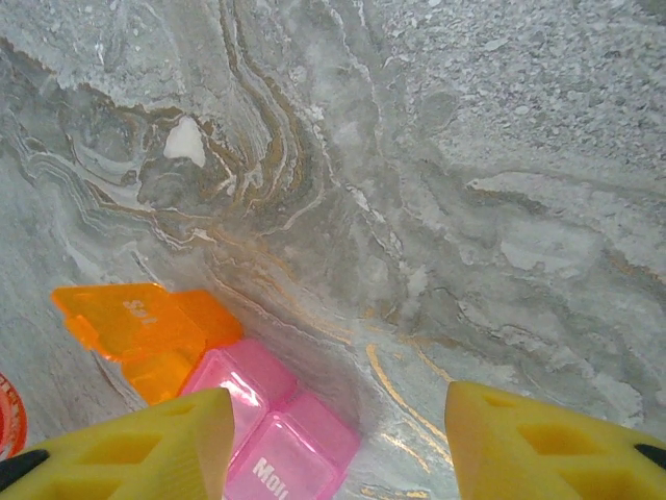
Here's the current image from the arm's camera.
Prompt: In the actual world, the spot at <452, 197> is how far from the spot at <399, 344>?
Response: approx. 0.049 m

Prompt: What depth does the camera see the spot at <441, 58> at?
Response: approx. 0.121 m

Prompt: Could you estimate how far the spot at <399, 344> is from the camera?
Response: approx. 0.130 m

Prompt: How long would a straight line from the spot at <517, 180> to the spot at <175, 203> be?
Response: approx. 0.126 m

